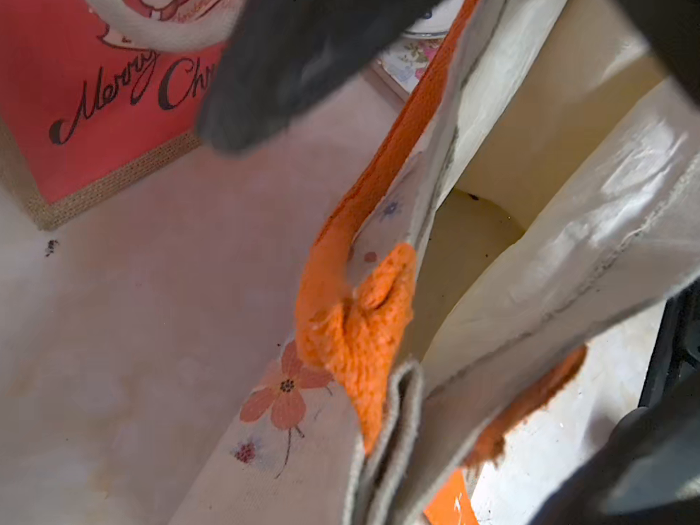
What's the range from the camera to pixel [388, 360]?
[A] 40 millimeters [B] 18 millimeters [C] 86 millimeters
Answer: C
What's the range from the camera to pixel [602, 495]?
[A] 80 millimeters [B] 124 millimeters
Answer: A
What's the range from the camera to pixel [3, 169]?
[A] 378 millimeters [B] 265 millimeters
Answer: B
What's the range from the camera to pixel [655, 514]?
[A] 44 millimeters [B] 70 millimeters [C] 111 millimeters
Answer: B
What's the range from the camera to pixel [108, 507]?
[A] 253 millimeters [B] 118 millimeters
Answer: A
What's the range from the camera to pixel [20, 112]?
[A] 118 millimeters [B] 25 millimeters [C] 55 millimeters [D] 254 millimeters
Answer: D
